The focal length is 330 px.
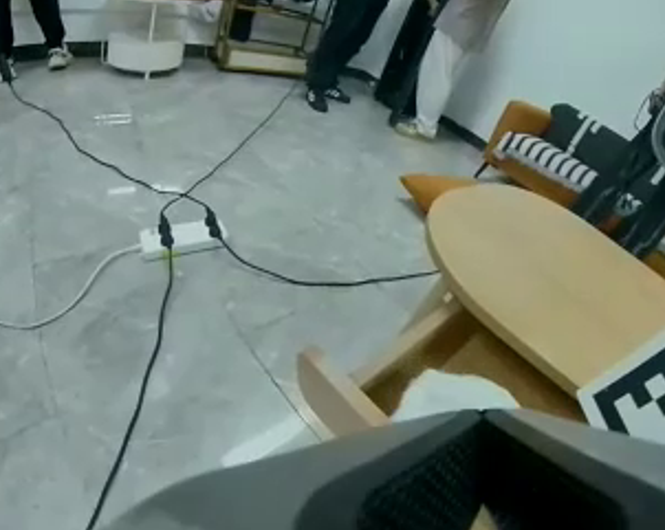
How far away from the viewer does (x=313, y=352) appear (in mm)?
298

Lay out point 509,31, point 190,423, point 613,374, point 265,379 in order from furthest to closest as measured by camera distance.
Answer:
point 509,31 → point 265,379 → point 190,423 → point 613,374

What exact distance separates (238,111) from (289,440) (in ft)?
5.123

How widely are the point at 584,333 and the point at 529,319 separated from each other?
0.258 ft

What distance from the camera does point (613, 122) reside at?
1441mm

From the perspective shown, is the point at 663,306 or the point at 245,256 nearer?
the point at 663,306

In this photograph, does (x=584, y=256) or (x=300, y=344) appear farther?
(x=300, y=344)

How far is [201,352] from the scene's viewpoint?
2.339ft

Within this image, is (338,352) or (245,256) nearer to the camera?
(338,352)

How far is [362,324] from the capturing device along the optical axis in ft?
2.746

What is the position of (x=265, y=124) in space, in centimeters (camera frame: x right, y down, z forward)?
(-35.1, -66.2, 161.4)

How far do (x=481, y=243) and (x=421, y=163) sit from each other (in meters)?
1.461

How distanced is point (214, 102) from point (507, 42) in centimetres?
195.1

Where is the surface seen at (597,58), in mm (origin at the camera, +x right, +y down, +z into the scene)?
(1539, -1342, 1393)

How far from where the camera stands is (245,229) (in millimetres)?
1025

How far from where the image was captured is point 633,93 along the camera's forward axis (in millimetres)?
1286

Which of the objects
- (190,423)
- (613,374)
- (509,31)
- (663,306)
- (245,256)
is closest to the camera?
(613,374)

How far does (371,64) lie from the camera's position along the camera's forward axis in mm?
2869

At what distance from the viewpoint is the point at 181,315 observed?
77.1 cm

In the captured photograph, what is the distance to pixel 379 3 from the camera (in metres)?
1.685

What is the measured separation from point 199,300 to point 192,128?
3.080ft

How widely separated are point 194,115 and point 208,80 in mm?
570

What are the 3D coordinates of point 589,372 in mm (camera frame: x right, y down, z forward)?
(238, 114, 252)
